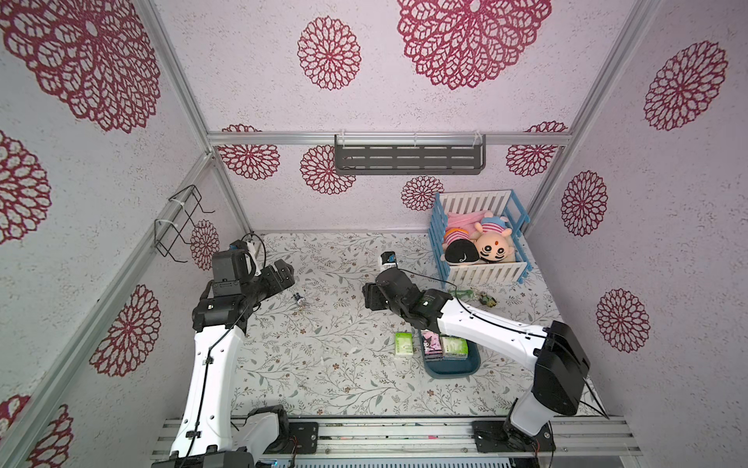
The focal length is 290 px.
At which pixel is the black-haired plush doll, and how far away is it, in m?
(460, 250), 1.016 m
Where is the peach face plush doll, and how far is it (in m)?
(491, 235), 1.042 m
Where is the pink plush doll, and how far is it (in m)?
(462, 224), 1.139 m
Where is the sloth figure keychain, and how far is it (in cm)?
(489, 300), 100.9 cm
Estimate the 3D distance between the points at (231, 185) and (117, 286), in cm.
58.3
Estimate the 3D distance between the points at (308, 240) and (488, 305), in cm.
74.3
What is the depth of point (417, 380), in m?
0.855
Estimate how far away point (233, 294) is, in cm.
53.9
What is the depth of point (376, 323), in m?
0.971
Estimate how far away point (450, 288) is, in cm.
105.8
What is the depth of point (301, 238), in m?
1.222
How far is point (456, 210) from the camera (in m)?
1.139
